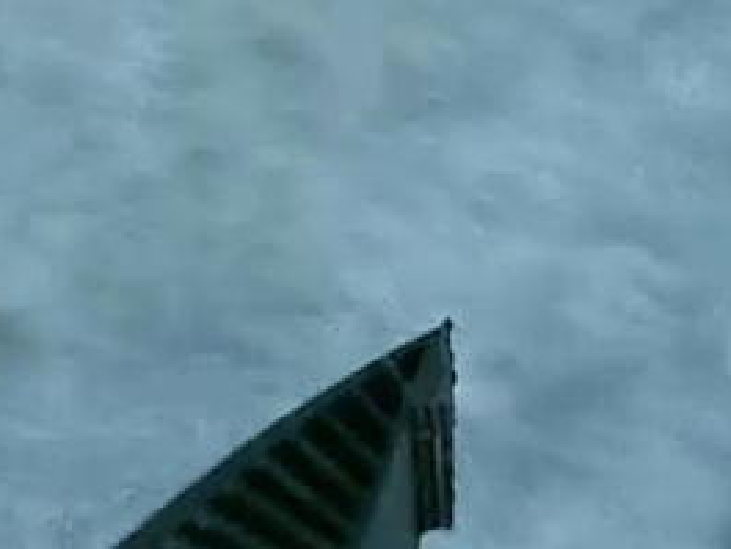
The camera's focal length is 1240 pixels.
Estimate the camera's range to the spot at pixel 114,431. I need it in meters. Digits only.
0.193
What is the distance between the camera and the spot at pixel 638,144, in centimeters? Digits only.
15.4
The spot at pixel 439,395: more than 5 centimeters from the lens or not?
Yes
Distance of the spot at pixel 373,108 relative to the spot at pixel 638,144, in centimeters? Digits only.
3.5
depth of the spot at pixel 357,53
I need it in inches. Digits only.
6.3
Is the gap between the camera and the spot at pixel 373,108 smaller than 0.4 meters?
Yes
